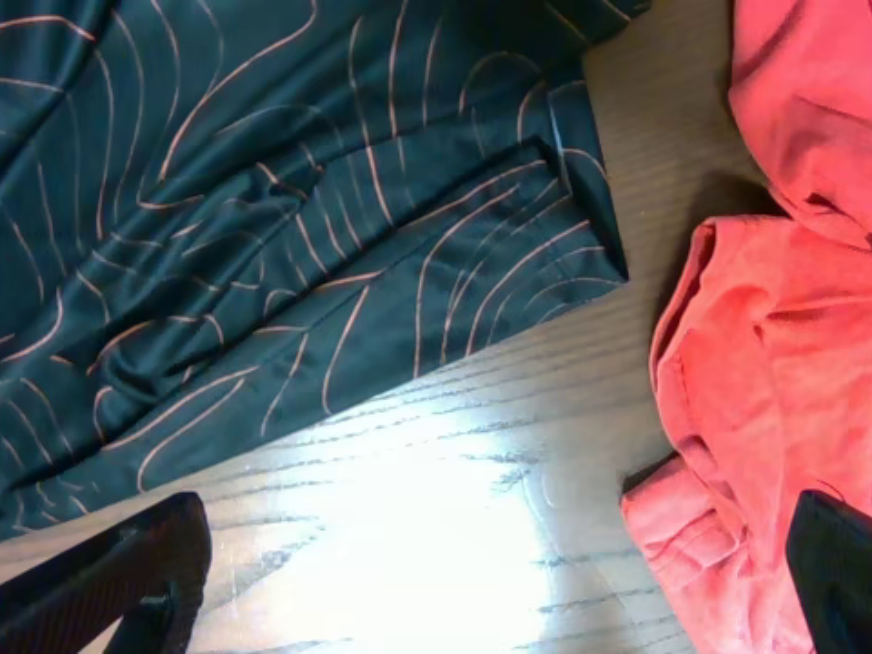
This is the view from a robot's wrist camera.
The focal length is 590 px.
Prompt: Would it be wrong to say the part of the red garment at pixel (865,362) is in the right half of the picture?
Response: no

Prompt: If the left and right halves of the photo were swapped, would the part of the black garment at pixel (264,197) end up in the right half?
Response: yes

